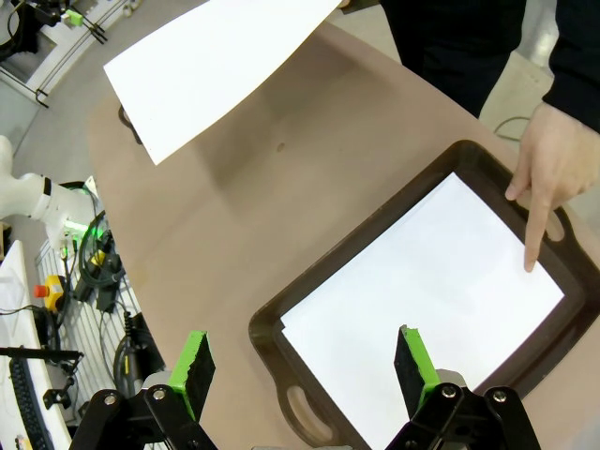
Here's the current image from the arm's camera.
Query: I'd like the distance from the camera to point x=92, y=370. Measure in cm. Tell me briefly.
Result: Point x=92, y=370 appears at a camera distance of 70 cm.
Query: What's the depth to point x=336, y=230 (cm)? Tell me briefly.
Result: Along the camera's viewing axis, point x=336, y=230 is 45 cm out.
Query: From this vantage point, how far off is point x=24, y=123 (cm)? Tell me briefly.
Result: From the lens, point x=24, y=123 is about 300 cm away.
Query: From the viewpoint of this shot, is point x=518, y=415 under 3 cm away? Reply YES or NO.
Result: NO
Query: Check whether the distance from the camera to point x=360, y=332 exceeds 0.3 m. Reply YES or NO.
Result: YES
